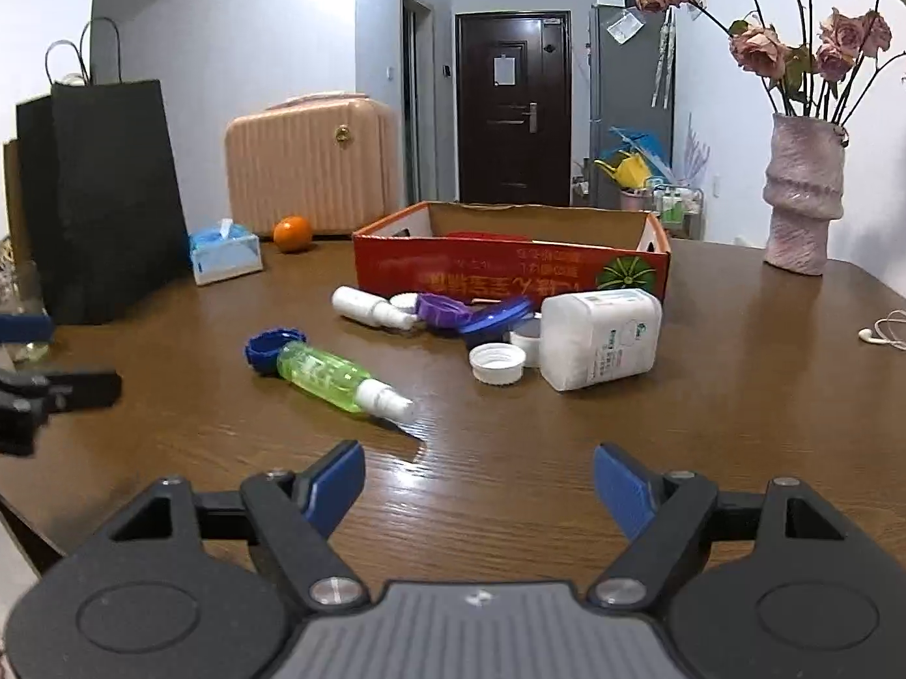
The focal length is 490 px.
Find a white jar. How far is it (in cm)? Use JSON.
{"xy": [600, 338], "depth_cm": 32.9}
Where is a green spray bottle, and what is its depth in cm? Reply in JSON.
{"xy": [330, 377], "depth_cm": 32.0}
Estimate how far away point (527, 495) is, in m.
0.253
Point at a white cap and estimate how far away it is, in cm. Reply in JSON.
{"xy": [496, 364], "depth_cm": 36.4}
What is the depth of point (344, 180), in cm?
74.6
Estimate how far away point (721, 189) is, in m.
1.759
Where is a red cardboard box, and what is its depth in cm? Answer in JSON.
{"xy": [512, 269], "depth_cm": 47.3}
